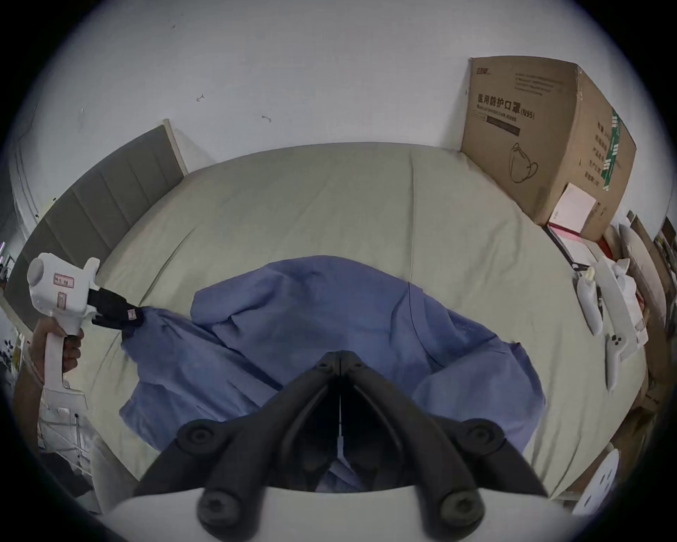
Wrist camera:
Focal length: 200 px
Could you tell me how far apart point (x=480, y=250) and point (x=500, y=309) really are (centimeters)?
Roughly 12.3 cm
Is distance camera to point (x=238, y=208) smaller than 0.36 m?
Nope
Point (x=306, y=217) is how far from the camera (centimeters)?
Roughly 38.8 cm
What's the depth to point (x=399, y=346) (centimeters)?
Roughly 20.1 cm
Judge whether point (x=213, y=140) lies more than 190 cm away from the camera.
Nope
